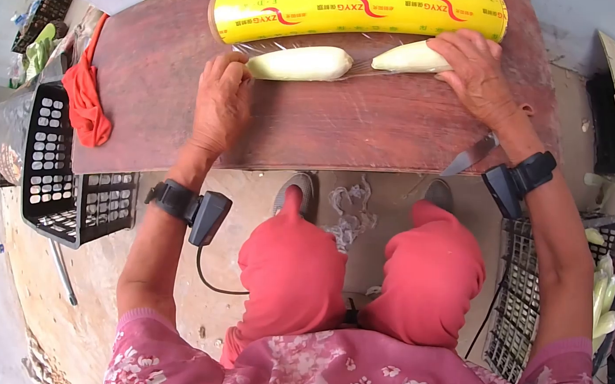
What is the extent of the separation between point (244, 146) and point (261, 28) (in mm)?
171

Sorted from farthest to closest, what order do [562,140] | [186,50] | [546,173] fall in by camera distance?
[562,140] > [186,50] > [546,173]

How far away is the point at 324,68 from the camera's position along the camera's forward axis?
318 millimetres

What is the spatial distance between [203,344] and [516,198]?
2.994 ft

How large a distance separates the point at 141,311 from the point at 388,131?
370 millimetres

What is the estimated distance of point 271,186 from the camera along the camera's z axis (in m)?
0.680

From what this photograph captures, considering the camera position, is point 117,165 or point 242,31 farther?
point 117,165

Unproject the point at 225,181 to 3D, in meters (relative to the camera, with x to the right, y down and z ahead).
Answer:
(-0.219, -0.029, 0.699)

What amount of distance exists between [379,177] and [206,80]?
1.507 feet

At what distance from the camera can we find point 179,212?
11.75 inches

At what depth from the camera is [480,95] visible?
25.9 cm

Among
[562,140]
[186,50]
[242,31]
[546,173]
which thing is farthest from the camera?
[562,140]

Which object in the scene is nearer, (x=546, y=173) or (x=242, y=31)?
(x=546, y=173)

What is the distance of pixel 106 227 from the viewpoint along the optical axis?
2.038 feet

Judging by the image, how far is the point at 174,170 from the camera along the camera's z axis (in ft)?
0.983

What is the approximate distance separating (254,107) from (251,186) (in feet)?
1.088

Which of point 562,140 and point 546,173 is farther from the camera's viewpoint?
point 562,140

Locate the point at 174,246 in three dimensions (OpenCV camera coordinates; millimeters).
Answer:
(-163, 65, 298)

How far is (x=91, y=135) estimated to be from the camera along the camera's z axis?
39.3 cm

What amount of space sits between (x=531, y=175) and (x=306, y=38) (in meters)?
0.361

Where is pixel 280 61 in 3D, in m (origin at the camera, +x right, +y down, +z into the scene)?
(-0.038, -0.174, 0.328)

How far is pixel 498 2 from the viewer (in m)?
0.230

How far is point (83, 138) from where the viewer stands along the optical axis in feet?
1.314
